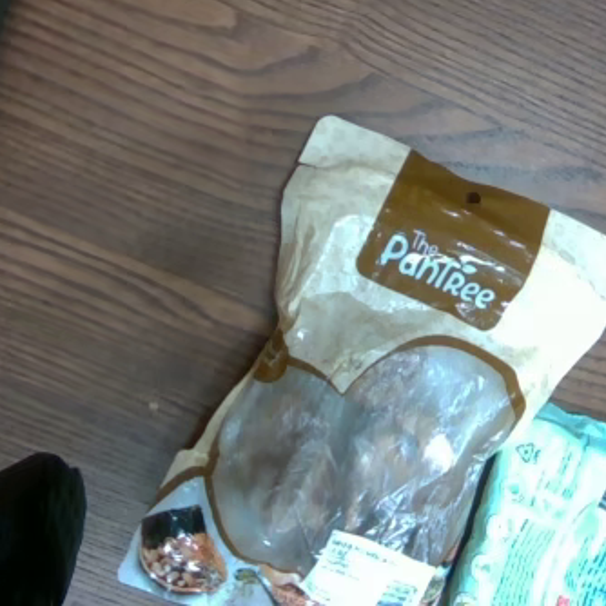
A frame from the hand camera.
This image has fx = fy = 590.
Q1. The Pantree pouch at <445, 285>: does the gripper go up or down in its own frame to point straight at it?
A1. Move down.

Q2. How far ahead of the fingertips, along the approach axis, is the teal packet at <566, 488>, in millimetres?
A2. The teal packet at <566, 488>: 130 mm.

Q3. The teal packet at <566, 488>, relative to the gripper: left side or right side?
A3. Right, that's it.

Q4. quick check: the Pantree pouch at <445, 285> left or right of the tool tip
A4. Looks like right.

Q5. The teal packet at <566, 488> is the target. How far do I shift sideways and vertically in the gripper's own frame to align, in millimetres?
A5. Move the gripper 95 mm to the right and 133 mm down.

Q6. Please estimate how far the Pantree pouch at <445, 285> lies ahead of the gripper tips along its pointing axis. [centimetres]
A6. That'd be 15.4 cm.

